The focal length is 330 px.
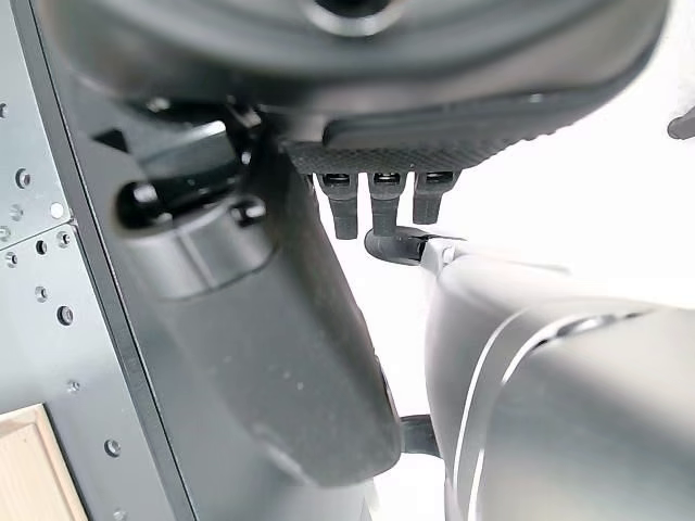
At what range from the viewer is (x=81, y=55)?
43 mm

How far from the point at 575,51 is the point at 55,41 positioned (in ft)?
0.23

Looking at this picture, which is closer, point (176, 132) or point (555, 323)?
point (176, 132)

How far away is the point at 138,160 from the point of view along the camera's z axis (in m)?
0.05

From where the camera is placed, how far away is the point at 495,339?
83mm

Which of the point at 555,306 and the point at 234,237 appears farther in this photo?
the point at 555,306

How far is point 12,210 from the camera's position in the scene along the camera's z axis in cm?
19.4

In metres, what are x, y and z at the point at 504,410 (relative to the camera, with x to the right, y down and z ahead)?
(0.034, 0.030, 0.070)

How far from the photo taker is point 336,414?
2.75 inches

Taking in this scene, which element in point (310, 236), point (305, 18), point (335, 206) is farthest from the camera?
point (335, 206)

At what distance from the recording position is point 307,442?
0.235 feet

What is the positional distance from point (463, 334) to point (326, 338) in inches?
2.07

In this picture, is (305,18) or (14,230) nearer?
(305,18)

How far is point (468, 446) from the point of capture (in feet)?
0.25

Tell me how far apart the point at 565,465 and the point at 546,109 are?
3.06 inches

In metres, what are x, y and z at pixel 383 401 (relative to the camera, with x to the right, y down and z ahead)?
(0.009, 0.032, 0.079)

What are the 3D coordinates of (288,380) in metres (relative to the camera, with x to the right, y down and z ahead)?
(-0.011, 0.021, 0.063)

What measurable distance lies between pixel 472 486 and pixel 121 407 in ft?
0.76

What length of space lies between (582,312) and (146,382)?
10.31 inches

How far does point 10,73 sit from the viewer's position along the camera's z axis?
207 millimetres

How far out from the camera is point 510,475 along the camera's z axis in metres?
0.06

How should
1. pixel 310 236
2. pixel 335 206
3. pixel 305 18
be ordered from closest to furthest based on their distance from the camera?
pixel 305 18, pixel 310 236, pixel 335 206

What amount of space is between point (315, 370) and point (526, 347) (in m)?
0.05
